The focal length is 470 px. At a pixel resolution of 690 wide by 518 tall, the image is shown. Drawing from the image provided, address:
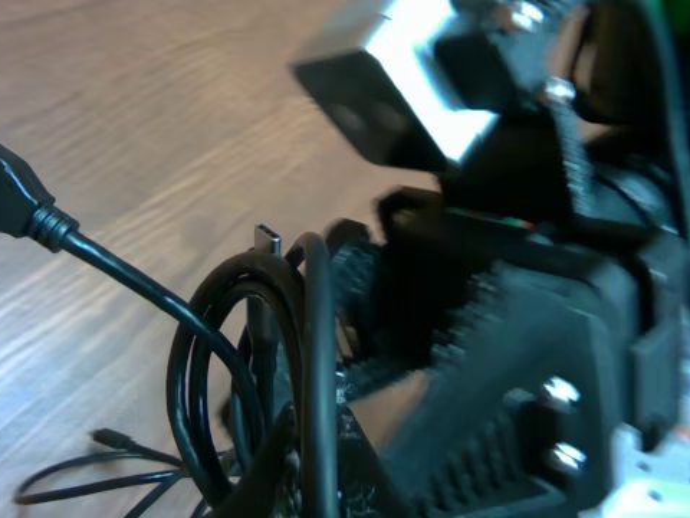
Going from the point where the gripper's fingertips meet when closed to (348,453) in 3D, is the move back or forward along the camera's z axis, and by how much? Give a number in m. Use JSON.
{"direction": "back", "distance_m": 0.025}

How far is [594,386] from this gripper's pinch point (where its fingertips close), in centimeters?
6.0

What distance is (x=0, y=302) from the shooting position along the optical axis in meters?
0.325

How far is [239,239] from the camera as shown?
0.461 meters

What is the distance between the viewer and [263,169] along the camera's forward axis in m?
0.519

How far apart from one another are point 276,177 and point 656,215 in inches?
16.53

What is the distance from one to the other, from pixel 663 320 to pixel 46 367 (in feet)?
1.199

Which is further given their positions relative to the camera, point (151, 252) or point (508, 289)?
point (151, 252)

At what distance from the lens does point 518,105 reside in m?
0.106

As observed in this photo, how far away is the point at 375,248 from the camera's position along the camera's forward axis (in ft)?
0.527

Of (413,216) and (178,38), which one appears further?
(178,38)

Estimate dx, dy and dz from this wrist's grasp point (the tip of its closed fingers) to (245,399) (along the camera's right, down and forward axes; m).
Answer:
(-0.024, 0.008, 0.042)

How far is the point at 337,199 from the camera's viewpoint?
1.846ft

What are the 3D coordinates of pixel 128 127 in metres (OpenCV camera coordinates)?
(-0.211, -0.128, 0.444)

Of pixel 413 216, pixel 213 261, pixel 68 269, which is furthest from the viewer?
pixel 213 261

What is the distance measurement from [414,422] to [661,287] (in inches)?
2.53

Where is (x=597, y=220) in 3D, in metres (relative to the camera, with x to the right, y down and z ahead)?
(0.067, -0.010, 0.126)

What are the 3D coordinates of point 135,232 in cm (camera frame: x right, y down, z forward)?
(-18.6, -2.4, 40.5)

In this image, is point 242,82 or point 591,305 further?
point 242,82

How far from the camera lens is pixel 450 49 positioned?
9.8cm

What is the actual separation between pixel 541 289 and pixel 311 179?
469 mm

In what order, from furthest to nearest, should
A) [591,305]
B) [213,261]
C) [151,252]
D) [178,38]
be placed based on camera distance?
[178,38] → [213,261] → [151,252] → [591,305]

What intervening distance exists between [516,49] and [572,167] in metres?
0.036

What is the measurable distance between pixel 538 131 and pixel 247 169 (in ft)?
1.386

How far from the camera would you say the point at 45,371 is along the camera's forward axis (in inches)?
12.77

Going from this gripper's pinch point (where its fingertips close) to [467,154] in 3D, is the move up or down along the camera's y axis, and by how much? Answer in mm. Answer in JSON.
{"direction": "up", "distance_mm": 59}

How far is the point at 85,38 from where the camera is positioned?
18.06 inches
